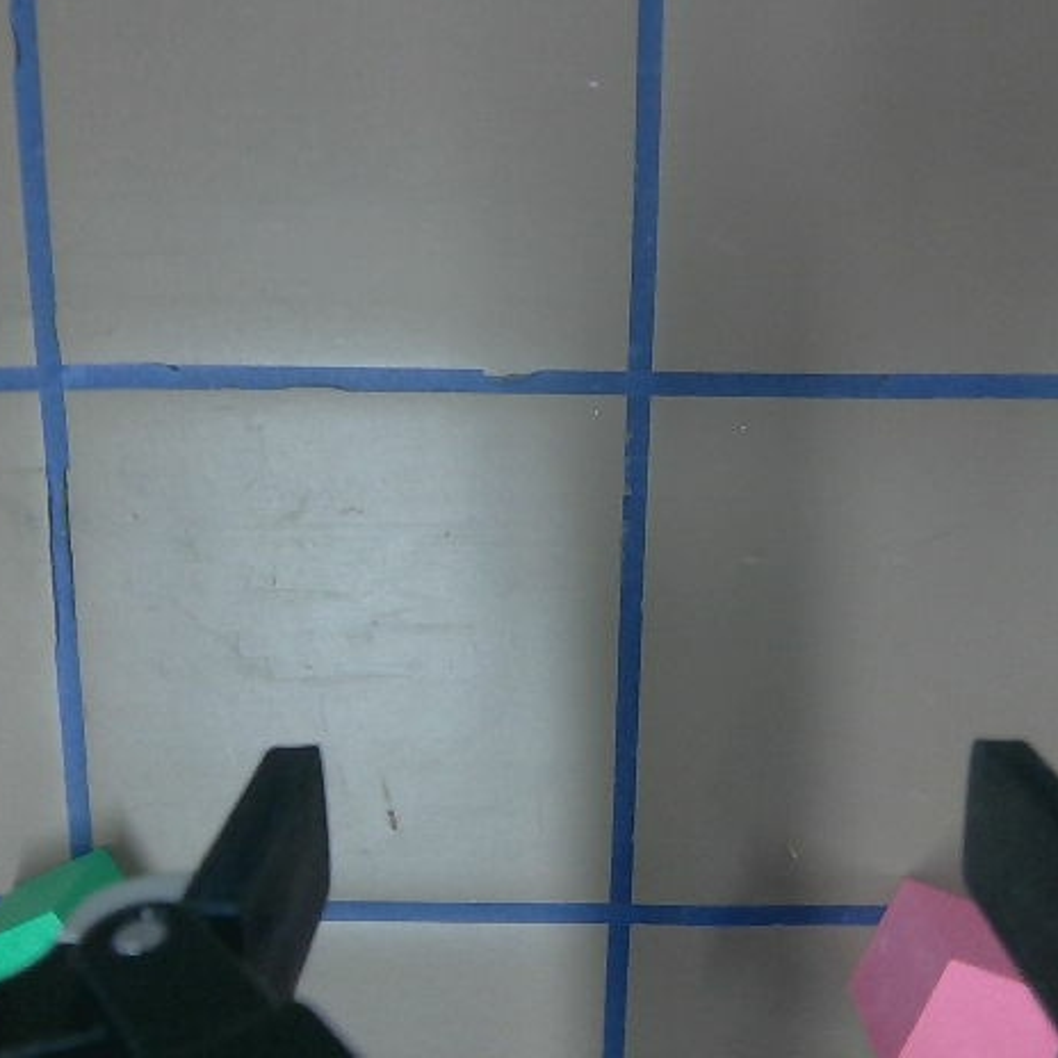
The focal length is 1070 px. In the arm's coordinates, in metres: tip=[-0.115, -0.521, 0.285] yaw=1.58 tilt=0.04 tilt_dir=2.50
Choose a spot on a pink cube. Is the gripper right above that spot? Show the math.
Pink cube: pixel (942, 990)
Going straight down, the gripper lands at: (593, 482)
Offset right in the picture ≈ 0.133 m
Offset up in the picture ≈ -0.198 m
Picture right, in the arm's axes = (cos(yaw), sin(yaw)) = (cos(1.58), sin(1.58)) = (-0.009, 1.000)
Picture up, in the arm's axes = (-sin(yaw), cos(yaw)) = (-1.000, -0.009)
Move = offset right × picture right + offset up × picture up = 0.133 × (-0.009, 1.000) + (-0.198) × (-1.000, -0.009) = (0.197, 0.135) m
Target = tip + move = (-0.115, -0.521) + (0.197, 0.135) = (0.082, -0.386) m
Length of the move = √(0.197² + 0.135²) = 0.239 m
Lined up (within 0.02 m)? 0.239 ≥ 0.02, so no
